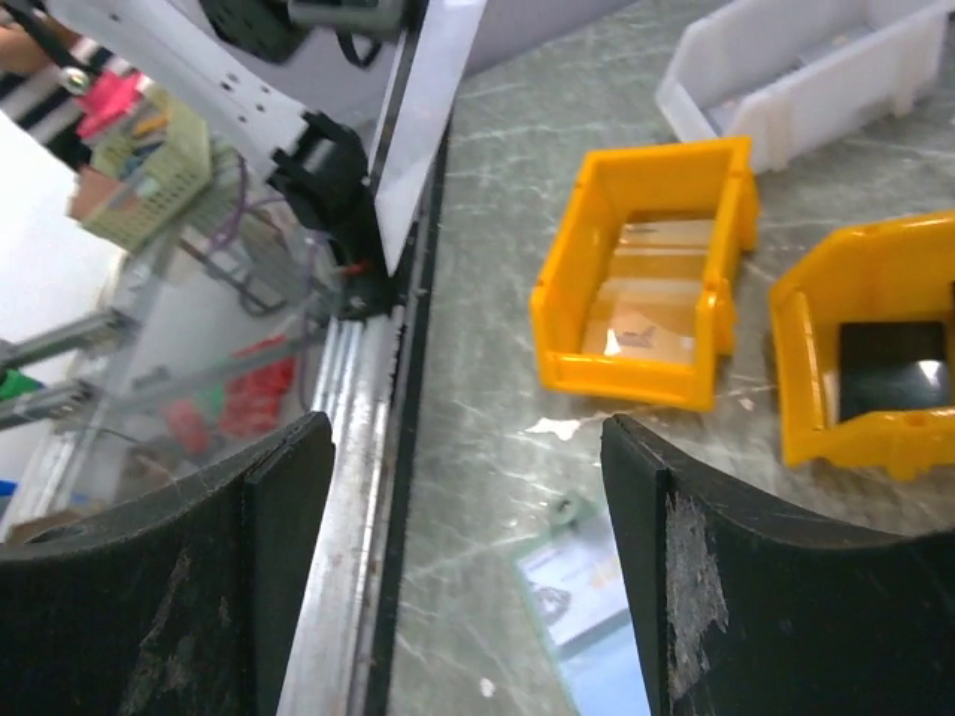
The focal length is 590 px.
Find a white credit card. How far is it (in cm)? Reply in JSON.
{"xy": [572, 575], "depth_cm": 36.7}
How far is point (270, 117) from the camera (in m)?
0.499
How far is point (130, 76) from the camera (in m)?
1.304
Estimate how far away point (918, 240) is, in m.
0.309
